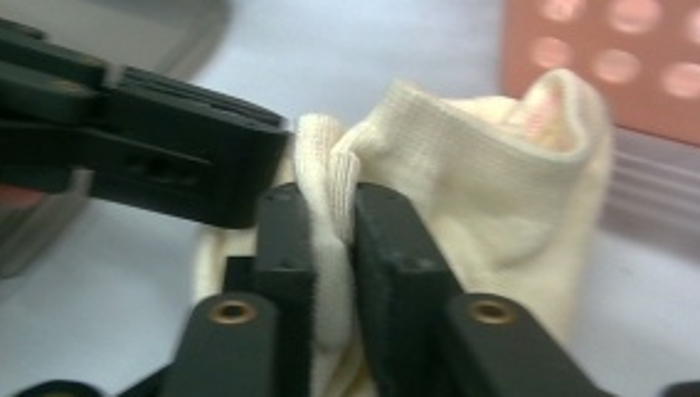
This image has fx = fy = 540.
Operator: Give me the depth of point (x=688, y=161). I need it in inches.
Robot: 5.6 in.
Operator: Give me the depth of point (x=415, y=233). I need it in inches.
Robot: 3.2 in.
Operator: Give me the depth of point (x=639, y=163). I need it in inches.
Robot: 5.7 in.
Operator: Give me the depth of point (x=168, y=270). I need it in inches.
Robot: 5.7 in.
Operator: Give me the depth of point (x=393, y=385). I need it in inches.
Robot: 3.0 in.
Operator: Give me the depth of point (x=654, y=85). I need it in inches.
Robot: 5.3 in.
